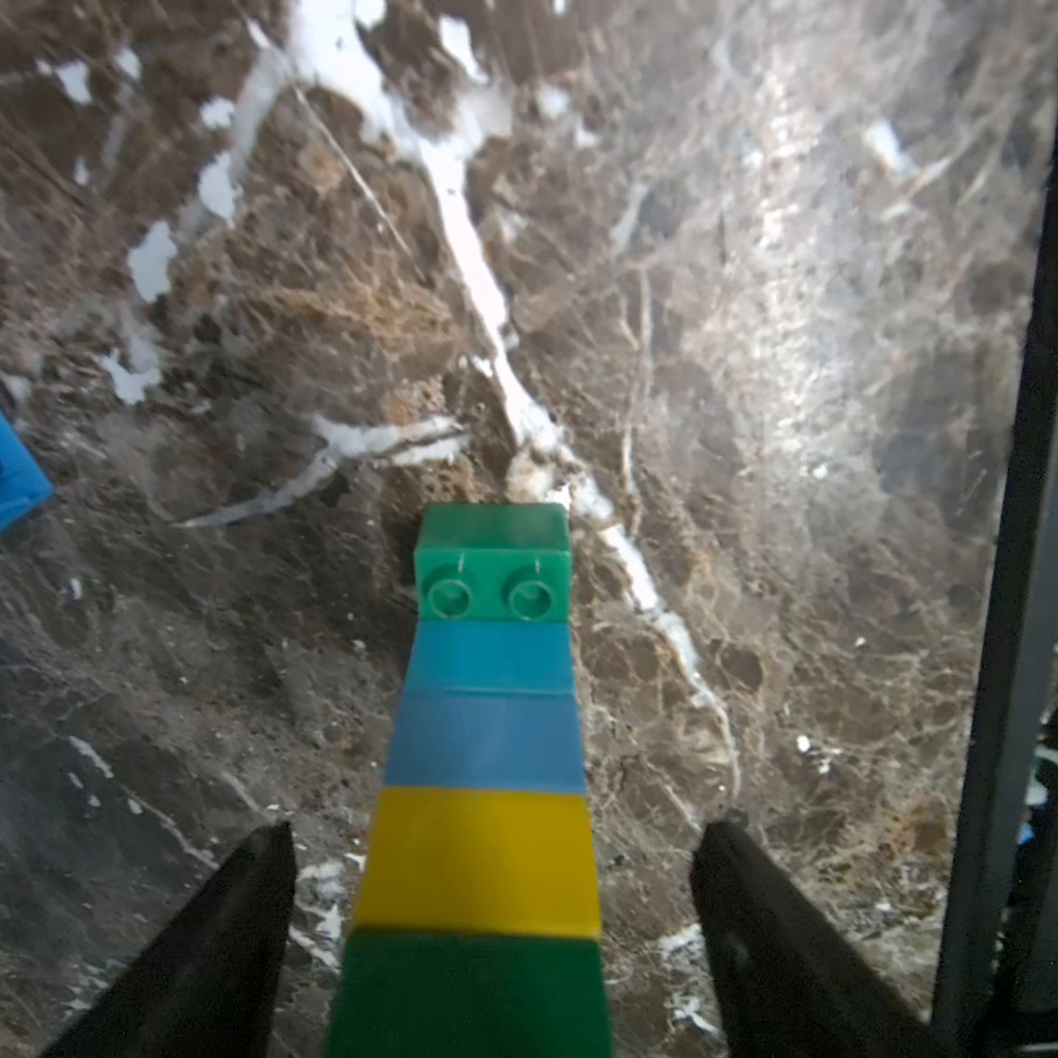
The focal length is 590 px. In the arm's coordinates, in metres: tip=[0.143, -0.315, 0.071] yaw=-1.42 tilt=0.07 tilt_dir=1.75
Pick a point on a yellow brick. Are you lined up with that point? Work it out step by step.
Yellow brick: pixel (479, 861)
Where the gripper would land: (502, 614)
Gap right in the picture ~ 0.000 m
Gap up in the picture ~ 0.012 m (as if seen from straight overhead; perspective puts the point's pixel below the landing spot)
Picture right, in the arm's axes = (cos(yaw), sin(yaw)) = (cos(-1.42), sin(-1.42)) = (0.150, -0.989)
Picture up, in the arm's axes = (-sin(yaw), cos(yaw)) = (0.989, 0.150)
Move = gap right * picture right + gap up * picture up = 0.000 * (0.150, -0.989) + 0.012 * (0.989, 0.150) = (0.012, 0.002) m
New position = tip + move = (0.143, -0.315) + (0.012, 0.002) = (0.155, -0.313) m
Length of the move = sqrt(0.012**2 + 0.002**2) = 0.012 m
Lined up (within 0.02 m)? 0.012 < 0.02, so yes
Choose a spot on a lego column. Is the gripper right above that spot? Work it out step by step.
Lego column: pixel (473, 945)
Where the gripper would land: (502, 614)
Gap right in the picture ~ 0.001 m
Gap up in the picture ~ 0.010 m (as if seen from straight overhead; perspective puts the point's pixel below the landing spot)
Picture right, in the arm's axes = (cos(yaw), sin(yaw)) = (cos(-1.42), sin(-1.42)) = (0.150, -0.989)
Picture up, in the arm's axes = (-sin(yaw), cos(yaw)) = (0.989, 0.150)
Move = gap right * picture right + gap up * picture up = 0.001 * (0.150, -0.989) + 0.010 * (0.989, 0.150) = (0.010, 0.001) m
New position = tip + move = (0.143, -0.315) + (0.010, 0.001) = (0.153, -0.314) m
Length of the move = sqrt(0.010**2 + 0.001**2) = 0.010 m
Lined up (within 0.02 m)? 0.010 < 0.02, so yes
